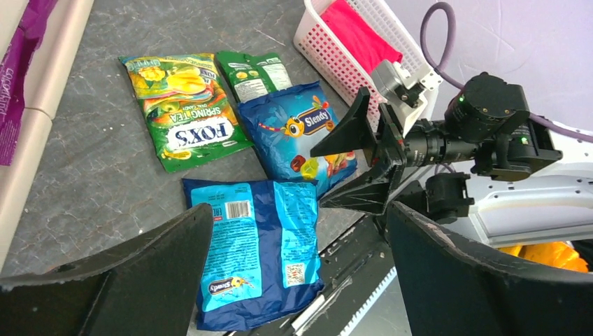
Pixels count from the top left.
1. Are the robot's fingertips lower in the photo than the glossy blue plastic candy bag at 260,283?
Nope.
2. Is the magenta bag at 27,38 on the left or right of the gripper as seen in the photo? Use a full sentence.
To center on the magenta bag at 27,38, the arm must translate left.
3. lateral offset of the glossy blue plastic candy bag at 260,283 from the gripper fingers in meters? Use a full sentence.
The side offset from the fingertips to the glossy blue plastic candy bag at 260,283 works out to 0.050 metres left.
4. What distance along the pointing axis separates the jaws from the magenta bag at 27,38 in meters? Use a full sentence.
The magenta bag at 27,38 lies ahead of the gripper tips, along the gripper axis, by 0.202 metres.
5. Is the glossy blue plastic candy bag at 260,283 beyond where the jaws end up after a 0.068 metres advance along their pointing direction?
Nope.
